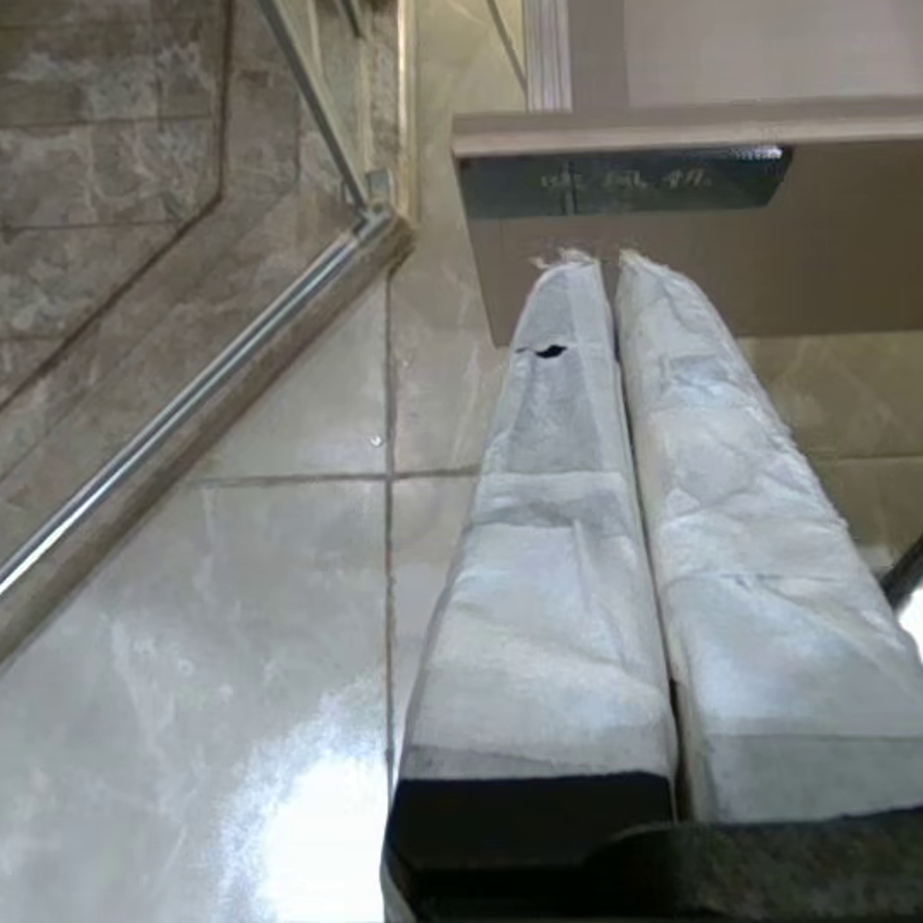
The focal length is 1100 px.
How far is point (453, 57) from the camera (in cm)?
79.0
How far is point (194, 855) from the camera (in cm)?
65.7
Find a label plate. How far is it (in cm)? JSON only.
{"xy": [625, 180], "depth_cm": 32.1}
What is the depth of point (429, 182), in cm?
76.4
